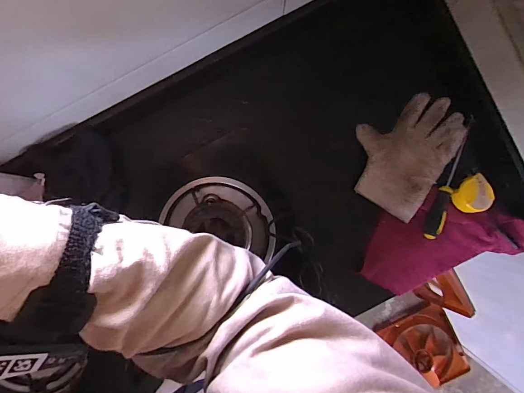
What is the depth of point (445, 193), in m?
0.627
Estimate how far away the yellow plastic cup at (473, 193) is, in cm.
63.9
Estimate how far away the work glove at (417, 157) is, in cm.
63.9
